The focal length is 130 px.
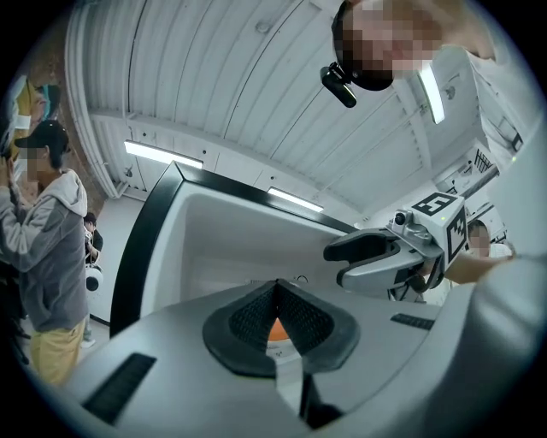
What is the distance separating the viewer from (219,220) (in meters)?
0.135

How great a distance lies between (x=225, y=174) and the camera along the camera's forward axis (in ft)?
6.772

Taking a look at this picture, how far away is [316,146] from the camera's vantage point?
1693 millimetres

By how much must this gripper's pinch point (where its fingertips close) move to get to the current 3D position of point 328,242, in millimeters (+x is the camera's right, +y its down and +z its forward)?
(83, -13, 96)

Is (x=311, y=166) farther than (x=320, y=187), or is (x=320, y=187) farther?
(x=320, y=187)

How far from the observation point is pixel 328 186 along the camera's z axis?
2319 mm

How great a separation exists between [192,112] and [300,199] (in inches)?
79.40

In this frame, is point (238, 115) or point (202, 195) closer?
point (202, 195)

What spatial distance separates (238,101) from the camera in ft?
3.750

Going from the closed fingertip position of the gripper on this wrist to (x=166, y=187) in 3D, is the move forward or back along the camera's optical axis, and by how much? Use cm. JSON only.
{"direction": "back", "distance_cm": 2.0}

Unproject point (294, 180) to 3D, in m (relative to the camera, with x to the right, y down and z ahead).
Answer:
(0.318, -0.608, 2.014)

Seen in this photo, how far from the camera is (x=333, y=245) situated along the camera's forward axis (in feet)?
0.553

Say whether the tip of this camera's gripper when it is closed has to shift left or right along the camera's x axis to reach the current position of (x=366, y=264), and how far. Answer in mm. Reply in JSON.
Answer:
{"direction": "right", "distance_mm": 87}

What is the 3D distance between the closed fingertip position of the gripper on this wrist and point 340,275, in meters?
0.063

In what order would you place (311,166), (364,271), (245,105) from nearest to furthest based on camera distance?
(364,271) → (245,105) → (311,166)

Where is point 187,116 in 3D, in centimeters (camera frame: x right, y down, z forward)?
(-109.7, -128.8, 118.9)

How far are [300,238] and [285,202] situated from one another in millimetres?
62

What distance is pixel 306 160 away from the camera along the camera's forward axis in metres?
1.907

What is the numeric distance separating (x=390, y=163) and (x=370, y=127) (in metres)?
0.970

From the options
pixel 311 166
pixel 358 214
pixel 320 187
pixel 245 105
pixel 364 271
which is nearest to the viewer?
pixel 364 271

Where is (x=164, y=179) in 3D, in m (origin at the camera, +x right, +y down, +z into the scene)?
(-0.098, -0.035, 0.092)

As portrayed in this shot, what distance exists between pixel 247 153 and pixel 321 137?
1.057m

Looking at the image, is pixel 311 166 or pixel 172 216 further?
pixel 311 166

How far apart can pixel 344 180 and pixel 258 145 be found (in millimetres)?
1711

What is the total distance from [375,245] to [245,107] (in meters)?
1.771

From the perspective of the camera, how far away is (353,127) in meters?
1.400

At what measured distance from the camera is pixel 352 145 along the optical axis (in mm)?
1629
